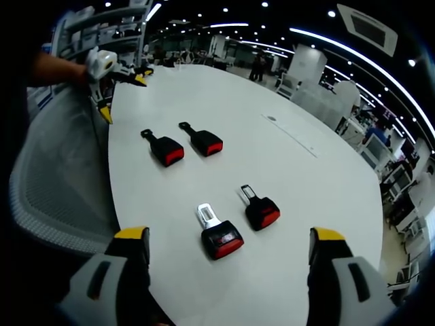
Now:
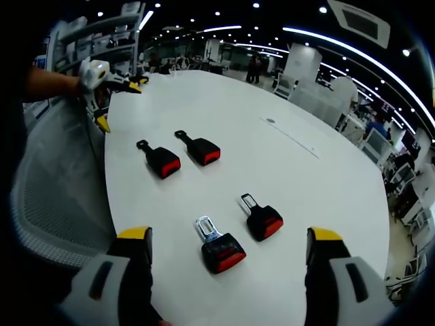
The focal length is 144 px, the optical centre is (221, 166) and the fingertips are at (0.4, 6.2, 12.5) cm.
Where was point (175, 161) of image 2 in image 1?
[179, 150]
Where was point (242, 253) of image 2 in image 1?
[240, 240]
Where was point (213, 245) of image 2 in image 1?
[212, 232]
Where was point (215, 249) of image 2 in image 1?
[215, 236]
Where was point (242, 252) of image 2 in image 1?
[240, 239]
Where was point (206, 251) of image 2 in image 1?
[206, 237]
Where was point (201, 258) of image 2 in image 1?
[200, 244]
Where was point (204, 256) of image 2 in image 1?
[204, 242]
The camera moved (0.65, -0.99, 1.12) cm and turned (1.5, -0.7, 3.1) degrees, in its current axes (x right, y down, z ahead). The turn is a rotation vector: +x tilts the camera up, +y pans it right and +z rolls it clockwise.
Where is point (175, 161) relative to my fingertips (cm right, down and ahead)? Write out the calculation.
Same point in image 1: (179, 150)
Lens distortion: small
Corrected for the turn = (179, 150) rotated by (-1.5, 0.7, -3.1) degrees = (180, 156)
Parallax in x = 180 - 175 = 5 px, too small to triangulate
Estimated depth ≈ 26.8 cm
Right of the camera ≈ -8.9 cm
Down from the camera ≈ -1.0 cm
Offset = (right, down, depth) - fingertips = (-8.9, -1.0, 26.8) - (0.4, 6.2, 12.5) = (-9.3, -7.2, 14.3) cm
Would closing now pinch that exact spot? no
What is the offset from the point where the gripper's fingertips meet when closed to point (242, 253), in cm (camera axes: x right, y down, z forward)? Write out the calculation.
Same point in image 1: (240, 240)
Lens distortion: too large to triangulate
Estimated depth ≈ 16.9 cm
Right of the camera ≈ 2.9 cm
Down from the camera ≈ 11.9 cm
Offset = (right, down, depth) - fingertips = (2.9, 11.9, 16.9) - (0.4, 6.2, 12.5) = (2.5, 5.7, 4.4) cm
Would closing now pinch that exact spot? no
